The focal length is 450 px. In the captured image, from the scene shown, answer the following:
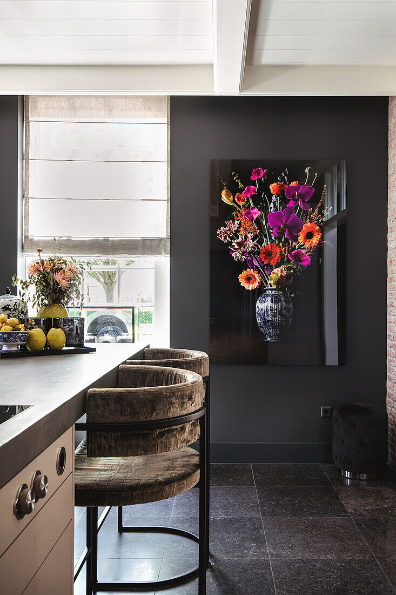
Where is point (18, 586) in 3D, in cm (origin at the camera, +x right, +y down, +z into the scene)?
(-34, 55, 86)

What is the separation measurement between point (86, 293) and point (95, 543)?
2.12 metres

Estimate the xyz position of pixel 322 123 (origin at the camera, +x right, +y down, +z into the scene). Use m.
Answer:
(0.97, -1.36, 3.56)

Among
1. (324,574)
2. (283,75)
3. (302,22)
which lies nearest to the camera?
(324,574)

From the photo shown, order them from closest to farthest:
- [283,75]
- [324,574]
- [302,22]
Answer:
[324,574]
[302,22]
[283,75]

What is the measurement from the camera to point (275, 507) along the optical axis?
276cm

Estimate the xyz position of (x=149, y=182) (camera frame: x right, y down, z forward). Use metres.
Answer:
(-0.39, -0.92, 3.62)

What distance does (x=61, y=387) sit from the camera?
1286 mm

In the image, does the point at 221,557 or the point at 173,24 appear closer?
the point at 221,557

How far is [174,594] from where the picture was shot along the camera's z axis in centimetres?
191

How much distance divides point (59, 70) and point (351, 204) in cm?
238

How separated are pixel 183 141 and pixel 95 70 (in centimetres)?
80

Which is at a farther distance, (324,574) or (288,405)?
(288,405)

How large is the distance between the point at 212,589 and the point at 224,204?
8.27 feet

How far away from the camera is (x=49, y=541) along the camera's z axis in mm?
1043

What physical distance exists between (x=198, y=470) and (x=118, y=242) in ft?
7.81

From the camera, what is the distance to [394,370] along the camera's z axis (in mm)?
3385

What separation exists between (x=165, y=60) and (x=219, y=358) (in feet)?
7.14

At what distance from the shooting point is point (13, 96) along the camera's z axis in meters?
3.57

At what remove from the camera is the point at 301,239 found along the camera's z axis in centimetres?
346

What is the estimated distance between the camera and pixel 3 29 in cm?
277

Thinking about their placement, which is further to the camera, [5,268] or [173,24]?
[5,268]

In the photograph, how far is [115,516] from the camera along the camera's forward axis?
104 inches
